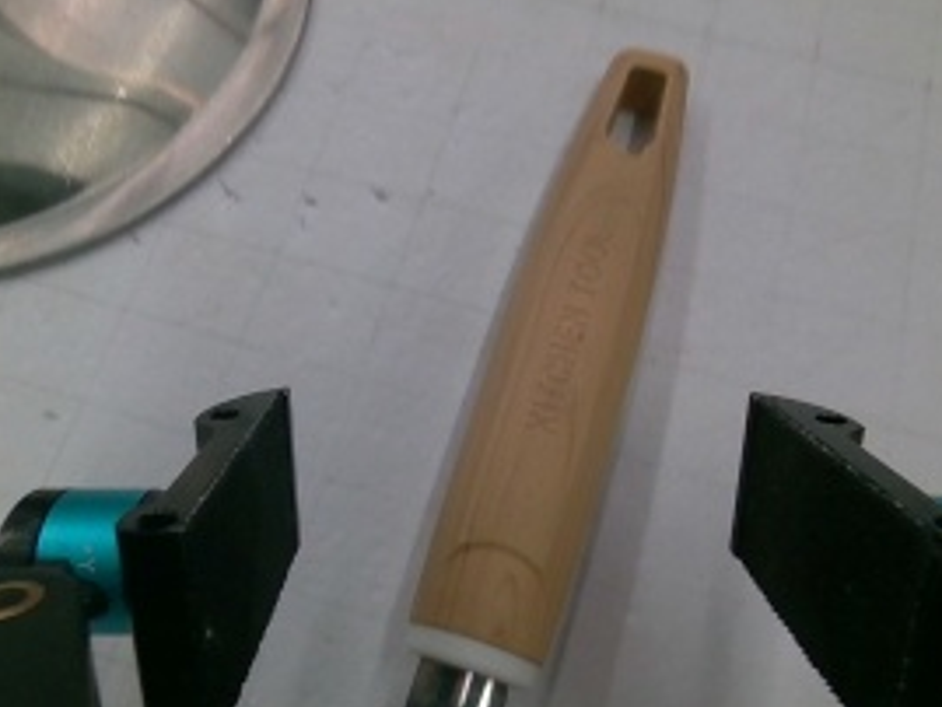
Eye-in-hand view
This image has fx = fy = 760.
How wide is the handle where the fingers would close on it (inches)? Tell me briefly. -> 0.9 in or so.
distance from camera to the handle (inches)? Answer in a sentence. -> Its depth is about 4.4 in.
